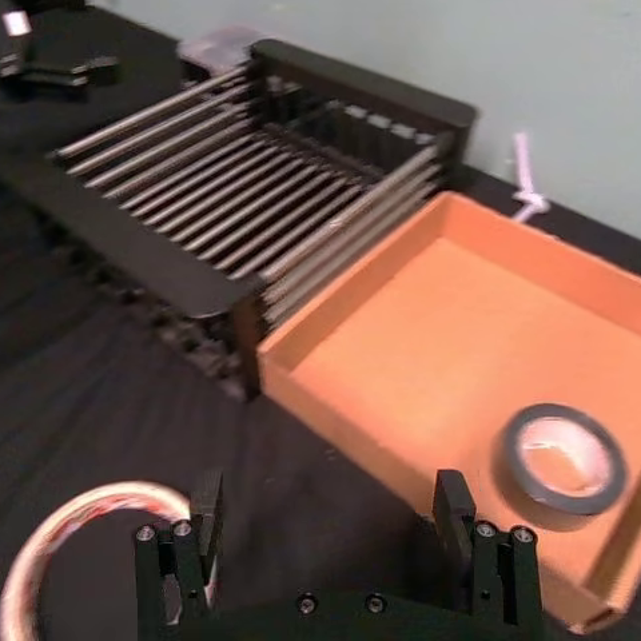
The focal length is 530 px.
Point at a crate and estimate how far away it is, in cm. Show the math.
Pixel: (211, 207)
Opposite edges: (111, 290), (335, 61)
Size in pixels = sqrt((335 - 111)^2 + (290 - 61)^2) = 320 px
Actual size ≈ 24.9 cm
Depth = focal length * actual size / size in pixels = 530 * 24.9 / 320 = 41.2 cm
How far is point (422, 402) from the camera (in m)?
0.31
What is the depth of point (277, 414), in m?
0.31
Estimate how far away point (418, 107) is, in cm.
37.3
